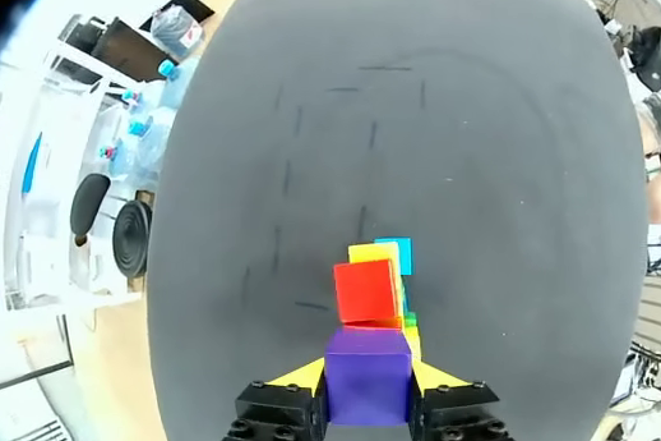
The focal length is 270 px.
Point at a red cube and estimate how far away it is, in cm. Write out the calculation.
Pixel: (368, 293)
Opposite edges: (363, 262), (369, 320)
Span in pixels = sqrt((369 - 363)^2 + (320 - 262)^2) = 58 px
Physical span ≈ 3.0 cm
Distance = focal length * physical span / span in pixels = 270 * 3.0 / 58 = 14.0 cm
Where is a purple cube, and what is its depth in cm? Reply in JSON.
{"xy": [368, 375], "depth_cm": 9.5}
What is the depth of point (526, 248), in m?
0.234
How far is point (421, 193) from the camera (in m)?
0.246
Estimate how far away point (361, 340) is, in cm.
10.9
